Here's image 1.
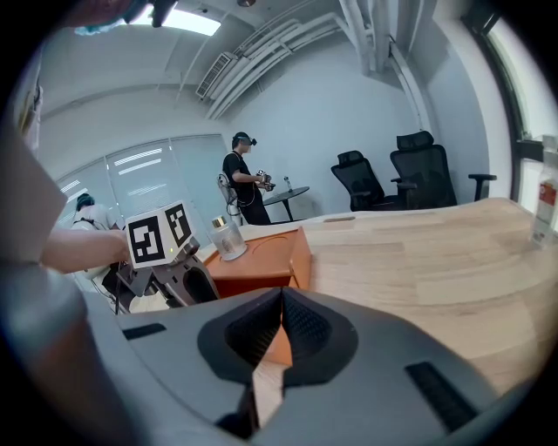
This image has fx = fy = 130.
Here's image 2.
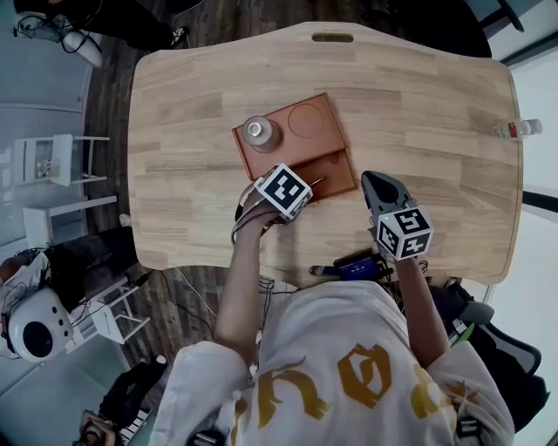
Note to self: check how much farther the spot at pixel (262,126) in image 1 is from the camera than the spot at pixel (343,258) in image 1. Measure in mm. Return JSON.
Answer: {"answer_mm": 1708}
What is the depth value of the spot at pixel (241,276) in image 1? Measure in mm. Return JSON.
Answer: {"answer_mm": 217}
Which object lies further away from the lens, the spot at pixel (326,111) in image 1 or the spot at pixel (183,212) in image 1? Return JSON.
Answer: {"answer": "spot at pixel (326,111) in image 1"}
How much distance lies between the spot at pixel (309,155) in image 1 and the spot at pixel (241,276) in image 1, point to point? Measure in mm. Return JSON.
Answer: {"answer_mm": 2024}
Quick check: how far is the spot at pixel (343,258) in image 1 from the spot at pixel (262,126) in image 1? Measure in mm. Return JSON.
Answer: {"answer_mm": 2515}
